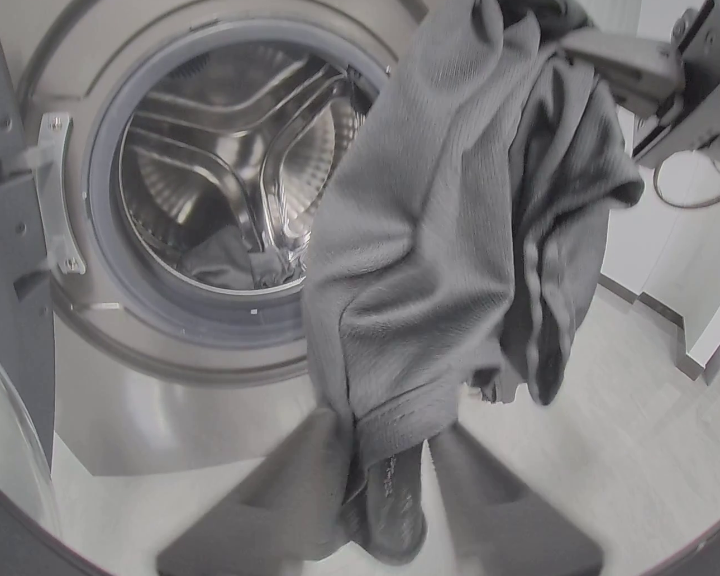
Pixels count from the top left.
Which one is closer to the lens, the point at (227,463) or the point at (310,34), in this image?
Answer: the point at (310,34)
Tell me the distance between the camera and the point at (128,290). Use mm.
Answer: approx. 223 mm
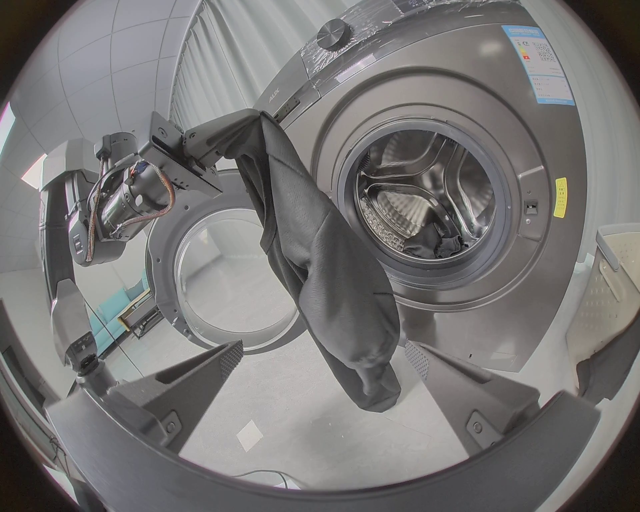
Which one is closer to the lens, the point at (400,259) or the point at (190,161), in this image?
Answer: the point at (190,161)
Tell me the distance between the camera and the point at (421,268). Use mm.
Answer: approx. 379 mm
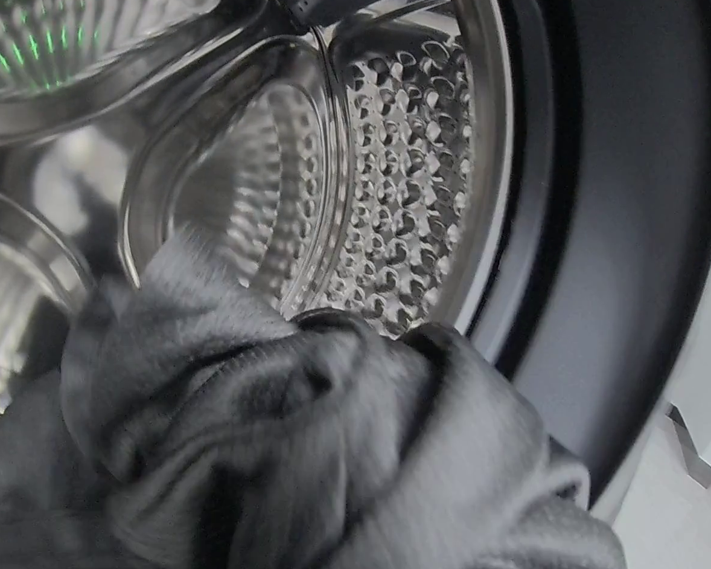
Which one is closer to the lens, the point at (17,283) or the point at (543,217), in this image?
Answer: the point at (543,217)
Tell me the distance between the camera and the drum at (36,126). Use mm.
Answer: approx. 139 mm
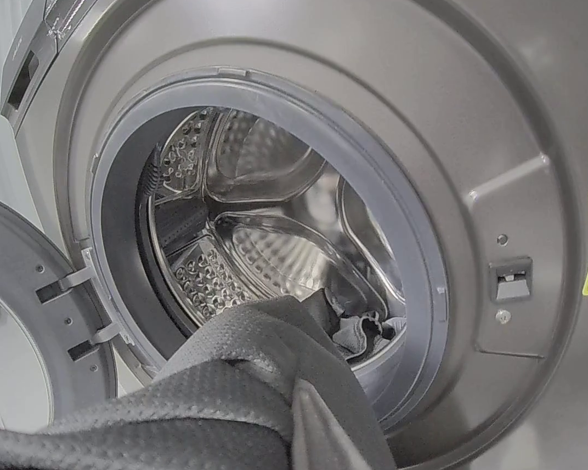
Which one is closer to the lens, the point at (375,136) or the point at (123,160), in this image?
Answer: the point at (375,136)
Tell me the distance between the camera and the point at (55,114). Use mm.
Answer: approx. 209 mm
